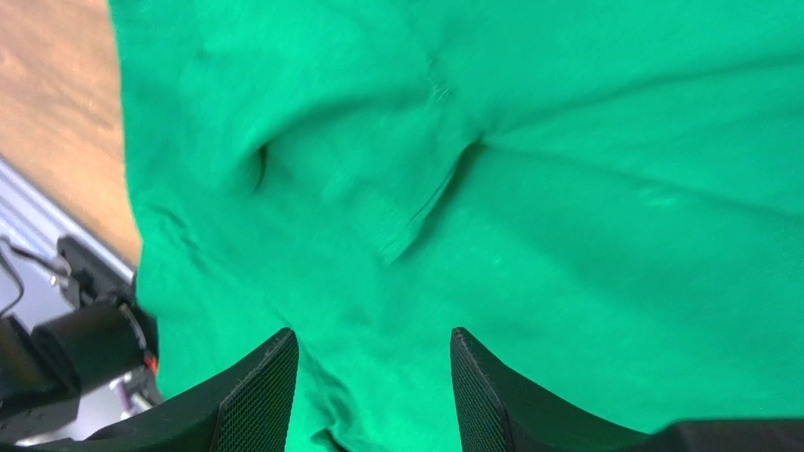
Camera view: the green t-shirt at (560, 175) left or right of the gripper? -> Right.
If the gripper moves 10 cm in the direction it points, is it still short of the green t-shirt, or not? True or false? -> False.
